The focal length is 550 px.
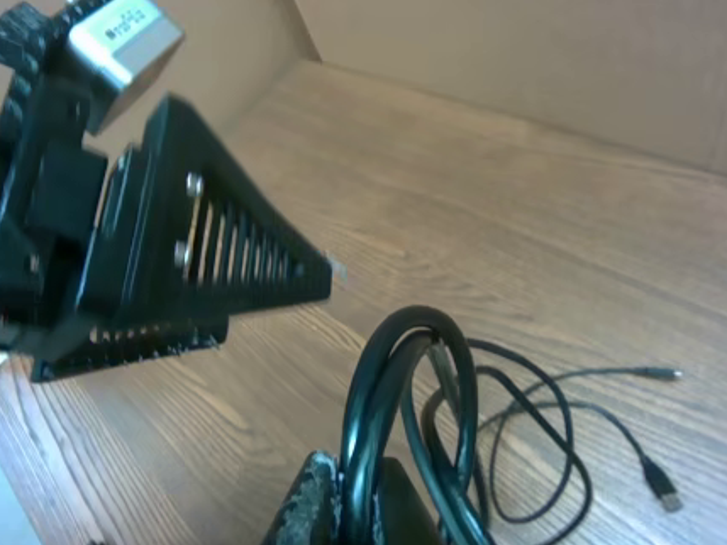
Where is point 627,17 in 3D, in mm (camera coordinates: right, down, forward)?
(265, -255, 547)

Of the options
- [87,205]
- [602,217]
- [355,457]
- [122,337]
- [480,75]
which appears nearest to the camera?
[355,457]

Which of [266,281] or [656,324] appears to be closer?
[266,281]

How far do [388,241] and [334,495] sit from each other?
653 millimetres

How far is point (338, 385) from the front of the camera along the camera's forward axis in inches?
24.93

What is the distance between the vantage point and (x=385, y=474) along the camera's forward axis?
3.23 inches

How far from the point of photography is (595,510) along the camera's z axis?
474 millimetres

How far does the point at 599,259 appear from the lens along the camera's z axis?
605mm

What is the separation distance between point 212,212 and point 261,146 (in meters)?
0.803

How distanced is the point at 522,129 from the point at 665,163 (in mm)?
187

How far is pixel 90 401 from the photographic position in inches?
29.68

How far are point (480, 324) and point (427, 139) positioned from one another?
0.319 meters

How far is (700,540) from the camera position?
1.429ft

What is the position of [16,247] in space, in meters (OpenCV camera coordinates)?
(-0.083, -0.006, 0.132)

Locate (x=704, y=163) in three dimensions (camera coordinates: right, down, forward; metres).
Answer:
(0.386, -0.124, 0.615)

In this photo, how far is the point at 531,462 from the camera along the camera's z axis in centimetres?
51.4

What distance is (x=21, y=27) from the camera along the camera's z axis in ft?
0.607

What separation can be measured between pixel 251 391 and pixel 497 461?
30.4cm

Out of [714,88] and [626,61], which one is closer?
[714,88]

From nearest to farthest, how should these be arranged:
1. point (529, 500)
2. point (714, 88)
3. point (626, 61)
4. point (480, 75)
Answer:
point (529, 500), point (714, 88), point (626, 61), point (480, 75)

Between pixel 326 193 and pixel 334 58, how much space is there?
30.4 centimetres

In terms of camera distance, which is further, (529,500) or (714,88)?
(714,88)

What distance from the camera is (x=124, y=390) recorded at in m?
0.744
